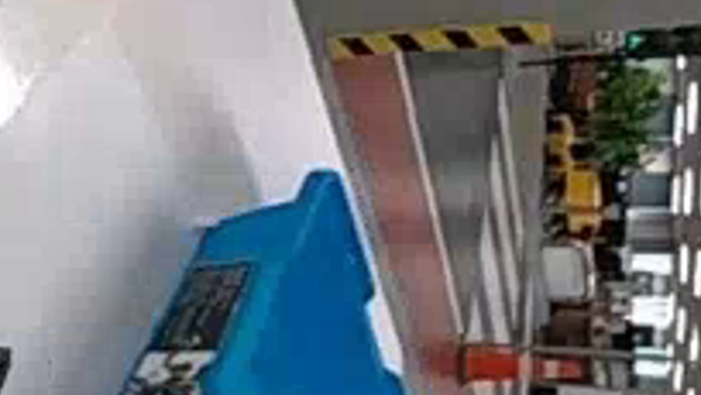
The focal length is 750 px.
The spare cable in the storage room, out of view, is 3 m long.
Operator: Determine the distance from point (558, 145) to point (572, 101). Tell me briefly.
Robot: As the crow flies, point (558, 145) to point (572, 101) is 0.55 m.
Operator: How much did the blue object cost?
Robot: Can't tell from the photo.
Operator: Would you say point (558, 145) or the black-and-white sticker at pixel (194, 334) is farther from the camera? Answer in a sentence.
Robot: Comparing the black-and-white sticker at pixel (194, 334) and point (558, 145), the more distant object is point (558, 145).
Operator: Which has the lower depth value, point (283, 22) or point (637, 283)? Answer in a sentence.
Robot: Of point (283, 22) and point (637, 283), nearest the camera position is point (283, 22).
Operator: Checking: how far is point (609, 324) from my camera right now? Tell me briefly.
Robot: The z-distance from the camera to point (609, 324) is 8.03 m.
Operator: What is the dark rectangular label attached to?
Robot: The blue object.
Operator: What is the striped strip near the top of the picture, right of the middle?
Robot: It is a strip of yellow-and-black hazard marking.
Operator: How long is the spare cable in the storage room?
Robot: The spare cable is 3 m long.
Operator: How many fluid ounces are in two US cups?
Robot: 16 fluid ounces.
